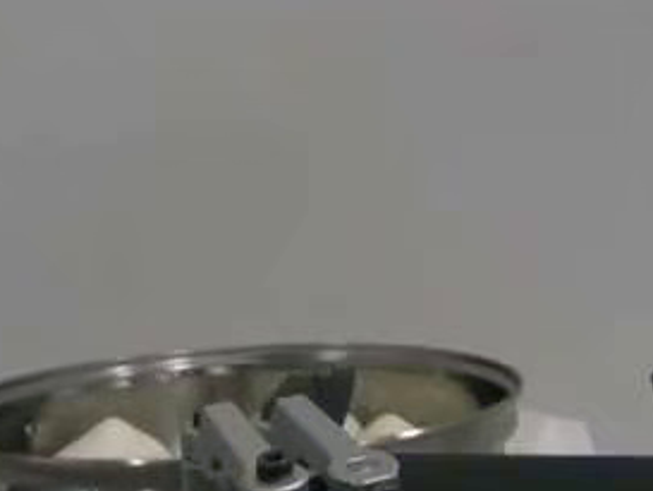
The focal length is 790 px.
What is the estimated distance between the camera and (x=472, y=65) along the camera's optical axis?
27.20 inches

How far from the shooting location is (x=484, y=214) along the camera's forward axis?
0.692m

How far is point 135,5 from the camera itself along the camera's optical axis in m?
0.780

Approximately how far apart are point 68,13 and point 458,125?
1.301 feet

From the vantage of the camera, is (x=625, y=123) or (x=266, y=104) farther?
(x=266, y=104)

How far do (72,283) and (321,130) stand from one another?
281 millimetres

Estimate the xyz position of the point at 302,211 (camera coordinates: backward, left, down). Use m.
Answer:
(-0.739, 0.019, -0.032)

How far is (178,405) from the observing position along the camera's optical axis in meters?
0.531

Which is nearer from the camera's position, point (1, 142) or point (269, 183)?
point (269, 183)

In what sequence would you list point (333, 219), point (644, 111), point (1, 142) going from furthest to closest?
point (1, 142) > point (333, 219) > point (644, 111)

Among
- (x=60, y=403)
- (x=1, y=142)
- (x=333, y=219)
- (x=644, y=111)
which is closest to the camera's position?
(x=60, y=403)

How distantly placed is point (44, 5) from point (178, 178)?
219mm

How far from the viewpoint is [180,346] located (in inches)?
30.51

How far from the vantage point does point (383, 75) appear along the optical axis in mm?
714

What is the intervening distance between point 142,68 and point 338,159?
212 millimetres

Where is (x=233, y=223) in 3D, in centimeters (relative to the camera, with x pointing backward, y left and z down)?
(-75.7, 8.3, -2.1)

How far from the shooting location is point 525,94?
67.8 centimetres

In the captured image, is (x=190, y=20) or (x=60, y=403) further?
(x=190, y=20)

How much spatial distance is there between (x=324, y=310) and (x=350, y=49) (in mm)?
241

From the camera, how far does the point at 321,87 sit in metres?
0.730

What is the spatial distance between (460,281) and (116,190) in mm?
340

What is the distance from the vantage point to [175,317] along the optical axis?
775 mm

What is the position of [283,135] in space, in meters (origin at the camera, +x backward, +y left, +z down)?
(-0.742, 0.037, -0.103)
